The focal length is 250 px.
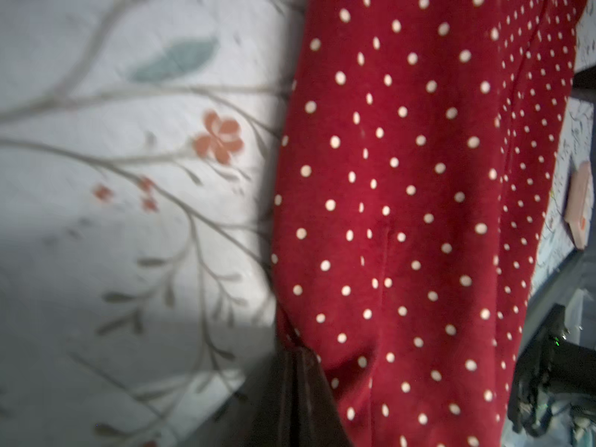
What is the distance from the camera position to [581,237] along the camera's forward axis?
363mm

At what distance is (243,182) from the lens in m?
0.082

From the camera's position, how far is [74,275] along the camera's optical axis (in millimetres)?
59

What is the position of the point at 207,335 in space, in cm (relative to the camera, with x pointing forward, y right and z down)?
(7.9, -2.9, 3.3)

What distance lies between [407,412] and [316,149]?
12.4 cm

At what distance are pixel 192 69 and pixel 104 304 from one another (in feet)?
0.210

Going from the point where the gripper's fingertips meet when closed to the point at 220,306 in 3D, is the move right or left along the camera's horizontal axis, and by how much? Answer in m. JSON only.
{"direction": "left", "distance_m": 0.023}

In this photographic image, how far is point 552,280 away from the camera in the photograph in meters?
0.354

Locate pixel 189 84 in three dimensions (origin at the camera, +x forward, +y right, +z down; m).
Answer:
(0.071, -0.031, -0.037)

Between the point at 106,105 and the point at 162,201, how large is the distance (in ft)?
0.081

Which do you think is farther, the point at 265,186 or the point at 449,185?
the point at 449,185

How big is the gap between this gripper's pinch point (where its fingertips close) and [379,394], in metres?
0.054

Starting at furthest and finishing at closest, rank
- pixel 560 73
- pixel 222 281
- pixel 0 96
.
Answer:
pixel 560 73 → pixel 222 281 → pixel 0 96

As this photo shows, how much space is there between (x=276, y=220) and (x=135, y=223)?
4.2 cm

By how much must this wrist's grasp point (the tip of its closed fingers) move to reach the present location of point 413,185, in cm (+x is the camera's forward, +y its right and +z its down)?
(1.9, 5.4, -6.6)

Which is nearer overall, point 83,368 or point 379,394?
point 83,368

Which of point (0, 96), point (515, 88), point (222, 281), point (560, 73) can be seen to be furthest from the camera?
point (560, 73)

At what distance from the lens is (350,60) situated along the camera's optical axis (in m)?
0.087

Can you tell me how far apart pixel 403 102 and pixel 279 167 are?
0.062 meters

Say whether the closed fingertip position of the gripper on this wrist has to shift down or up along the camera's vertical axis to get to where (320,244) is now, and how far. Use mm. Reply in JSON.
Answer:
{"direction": "up", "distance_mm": 43}

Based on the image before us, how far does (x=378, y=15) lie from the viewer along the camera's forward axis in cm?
9.3

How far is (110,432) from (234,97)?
0.095m

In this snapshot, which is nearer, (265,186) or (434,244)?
(265,186)

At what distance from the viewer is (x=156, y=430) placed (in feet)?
0.237

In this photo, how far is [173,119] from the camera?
2.70 inches

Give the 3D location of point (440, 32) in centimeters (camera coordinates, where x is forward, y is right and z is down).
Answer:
(10.3, 5.8, -7.2)

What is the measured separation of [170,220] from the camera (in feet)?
0.230
